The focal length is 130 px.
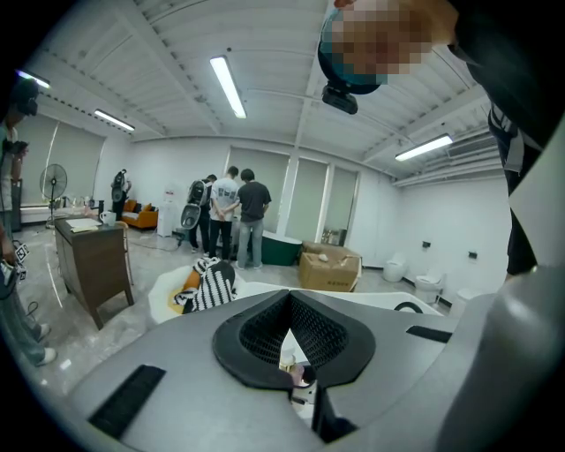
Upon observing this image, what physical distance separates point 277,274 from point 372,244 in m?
2.579

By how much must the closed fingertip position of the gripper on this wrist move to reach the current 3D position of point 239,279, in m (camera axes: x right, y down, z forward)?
(-0.446, 0.484, 1.104)

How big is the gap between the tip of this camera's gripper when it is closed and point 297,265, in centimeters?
269.6

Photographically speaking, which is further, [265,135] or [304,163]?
[304,163]

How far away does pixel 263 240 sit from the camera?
2333mm

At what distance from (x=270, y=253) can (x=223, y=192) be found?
133.9 centimetres

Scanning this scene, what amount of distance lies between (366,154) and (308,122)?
5.008 ft

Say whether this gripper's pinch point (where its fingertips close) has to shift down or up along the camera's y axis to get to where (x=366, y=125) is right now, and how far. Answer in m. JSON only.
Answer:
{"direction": "up", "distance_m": 1.756}

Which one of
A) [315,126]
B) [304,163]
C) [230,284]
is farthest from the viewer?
[304,163]

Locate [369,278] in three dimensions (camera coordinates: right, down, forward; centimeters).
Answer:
(185.7, 117.8, 250.3)

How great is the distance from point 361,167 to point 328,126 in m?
1.479

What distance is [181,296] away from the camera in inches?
32.78

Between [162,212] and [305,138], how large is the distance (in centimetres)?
368.0

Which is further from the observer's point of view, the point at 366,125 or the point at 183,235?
the point at 183,235

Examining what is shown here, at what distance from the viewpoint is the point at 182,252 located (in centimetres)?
211.1

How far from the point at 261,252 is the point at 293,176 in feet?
6.081

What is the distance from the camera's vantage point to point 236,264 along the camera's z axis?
2.112 m

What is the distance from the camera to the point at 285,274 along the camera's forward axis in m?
2.205

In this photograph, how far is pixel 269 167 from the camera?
3017 millimetres

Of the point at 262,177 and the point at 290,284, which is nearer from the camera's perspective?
the point at 290,284

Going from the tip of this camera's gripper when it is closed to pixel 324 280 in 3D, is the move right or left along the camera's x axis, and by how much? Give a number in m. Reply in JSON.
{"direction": "right", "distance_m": 0.537}

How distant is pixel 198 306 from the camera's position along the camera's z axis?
78.3 cm

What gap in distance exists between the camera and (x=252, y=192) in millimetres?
1912

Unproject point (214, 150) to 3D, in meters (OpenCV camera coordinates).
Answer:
(-1.743, -1.846, 2.828)

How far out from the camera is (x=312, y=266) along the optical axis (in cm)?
168.5

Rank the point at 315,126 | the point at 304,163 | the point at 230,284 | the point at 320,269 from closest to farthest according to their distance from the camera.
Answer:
1. the point at 230,284
2. the point at 320,269
3. the point at 315,126
4. the point at 304,163

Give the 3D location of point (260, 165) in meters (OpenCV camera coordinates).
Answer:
(-0.563, -1.423, 3.008)
